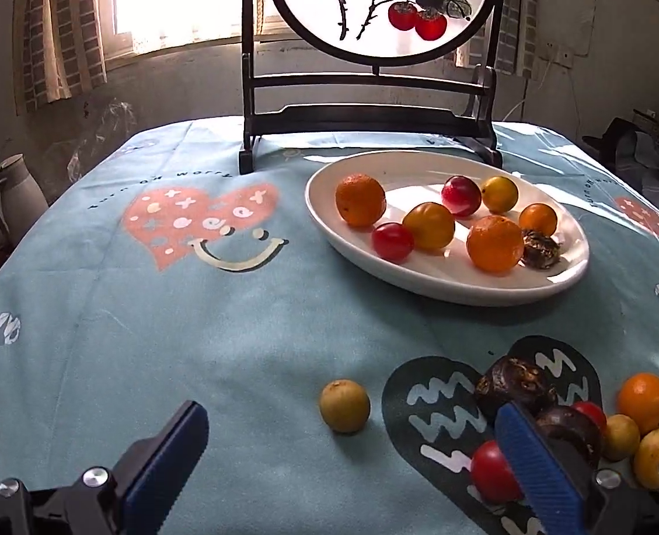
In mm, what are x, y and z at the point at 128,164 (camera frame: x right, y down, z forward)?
(-289, -152, 442)

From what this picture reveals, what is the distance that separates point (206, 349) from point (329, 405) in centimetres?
8.7

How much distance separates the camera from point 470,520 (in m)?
0.125

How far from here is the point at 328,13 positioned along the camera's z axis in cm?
39.2

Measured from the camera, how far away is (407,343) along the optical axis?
210 millimetres

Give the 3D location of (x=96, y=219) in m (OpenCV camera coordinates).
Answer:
(-0.237, -0.054, 0.307)

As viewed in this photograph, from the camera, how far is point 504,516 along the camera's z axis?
0.124 metres

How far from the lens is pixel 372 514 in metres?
0.131

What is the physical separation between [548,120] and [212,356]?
1.351m

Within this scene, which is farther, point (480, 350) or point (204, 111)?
point (204, 111)

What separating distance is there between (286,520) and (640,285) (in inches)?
14.14

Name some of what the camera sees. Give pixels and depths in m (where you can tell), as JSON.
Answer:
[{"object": "lone small yellow fruit", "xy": [344, 405], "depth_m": 0.159}, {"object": "white oval plate", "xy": [445, 287], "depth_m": 0.203}, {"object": "blue patterned tablecloth", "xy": [176, 339], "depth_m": 0.206}, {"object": "black wooden stand", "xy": [369, 123], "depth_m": 0.481}, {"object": "large yellow fruit", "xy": [658, 454]}, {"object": "white jug", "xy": [21, 188]}]

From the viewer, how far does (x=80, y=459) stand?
138 millimetres

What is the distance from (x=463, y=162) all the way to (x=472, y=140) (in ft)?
0.518

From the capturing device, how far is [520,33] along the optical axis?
773 millimetres

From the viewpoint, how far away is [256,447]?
15.7 centimetres

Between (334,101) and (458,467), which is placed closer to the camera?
(458,467)

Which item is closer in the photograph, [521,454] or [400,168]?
[521,454]
